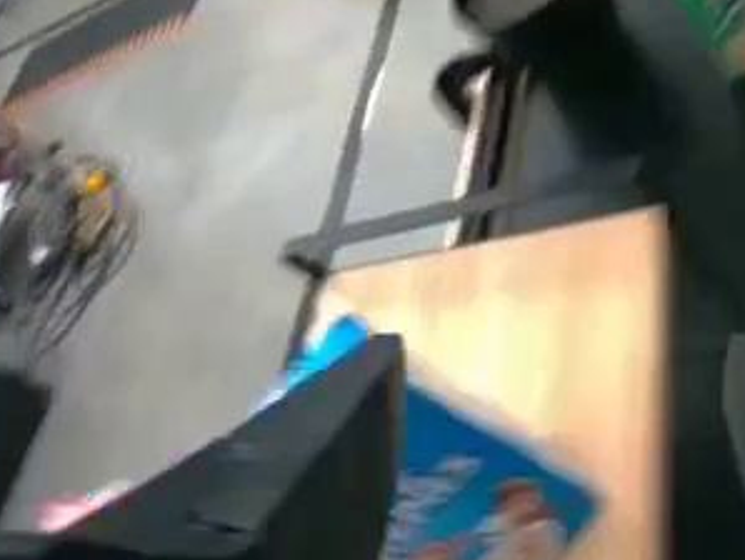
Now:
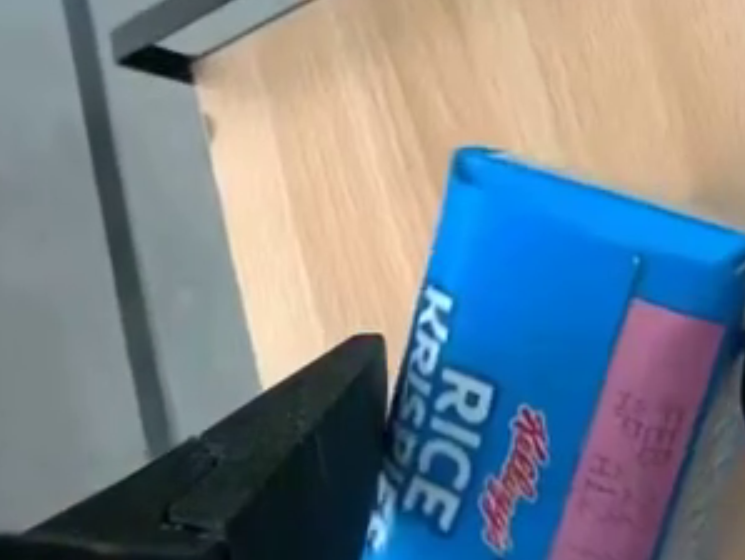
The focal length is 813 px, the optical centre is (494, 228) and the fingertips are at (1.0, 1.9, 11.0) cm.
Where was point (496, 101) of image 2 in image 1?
[476, 353]
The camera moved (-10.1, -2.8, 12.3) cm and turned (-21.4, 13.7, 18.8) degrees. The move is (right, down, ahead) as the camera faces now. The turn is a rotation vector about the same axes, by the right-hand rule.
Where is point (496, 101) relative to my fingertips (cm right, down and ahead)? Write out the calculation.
Same point in image 1: (476, 353)
Lens distortion: small
Without the rotation = (476, 353) rotated by (21.4, -13.7, -18.8) degrees = (269, 81)
Parallax in x = 269 − 496 = -227 px
Pixels from centre = 269 − 494 = -225 px
Depth = (focal length × move right − pixels from centre × move ahead) / parallax = (813 × (-10.1) − (-225) × 12.3) / (-227) = (-8211.3 − (-2767.5)) / (-227) = -5443.8 / (-227) = 24.0 cm
Right of the camera = (x − centre x) × depth / focal length = (496 − 494) × 24.0 / 813 = 0.1 cm
Down from the camera = (y − centre y) × depth / focal length = (101 − 228) × 24.0 / 813 = -3.7 cm
Offset = (right, down, depth) − fingertips = (0.1, -3.7, 24.0) − (1.0, 1.9, 11.0) = (-0.9, -5.6, 13.0) cm
If I closed now, would that point be between the fingertips? no
